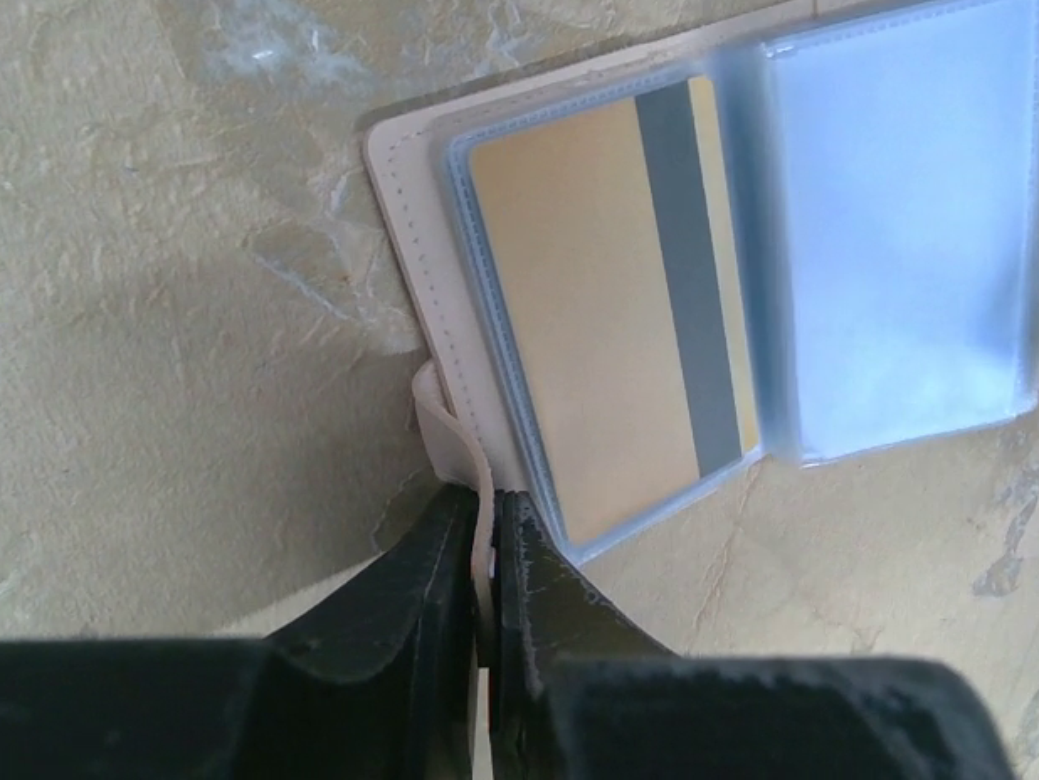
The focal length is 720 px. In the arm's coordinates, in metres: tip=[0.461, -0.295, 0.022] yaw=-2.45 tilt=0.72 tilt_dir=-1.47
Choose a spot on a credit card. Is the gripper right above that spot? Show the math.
Credit card: at (594, 325)
Where the gripper would land: (476, 490)
Error right in the image: about 0.025 m
Error up in the image: about 0.035 m
Image right, in the arm's axes = (cos(yaw), sin(yaw)) = (cos(-2.45), sin(-2.45)) = (-0.770, -0.638)
Image up, in the arm's axes = (-sin(yaw), cos(yaw)) = (0.638, -0.770)
Move = error right * image right + error up * image up = 0.025 * (-0.770, -0.638) + 0.035 * (0.638, -0.770) = (0.003, -0.043) m
New position = tip + move = (0.461, -0.295) + (0.003, -0.043) = (0.464, -0.338) m
Distance to move = sqrt(0.003^2 + (-0.043)^2) = 0.043 m
Lined up (within 0.02 m)? 0.043 >= 0.02, so no
